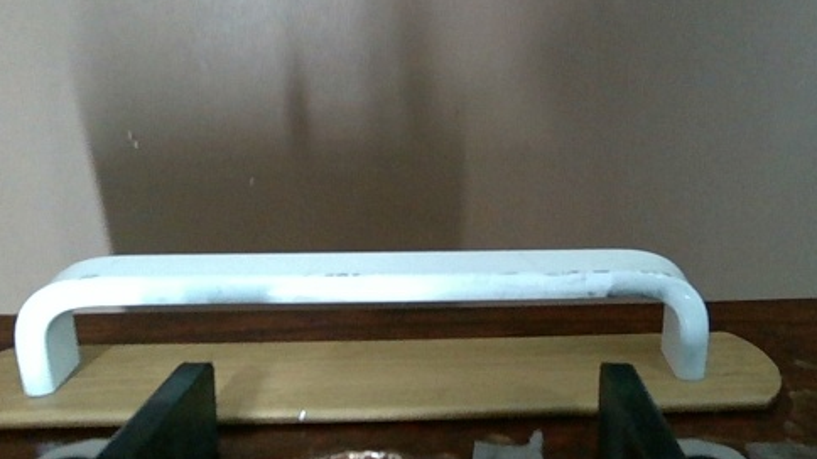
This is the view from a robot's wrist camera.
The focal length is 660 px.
Aligning the TCP with the white handle requires a shift to the left.
On the wrist cam picture, the white handle is away from where the fingers aim, vertically, by 2.7 cm up.
The photo places the white handle at a depth of 15.8 cm.
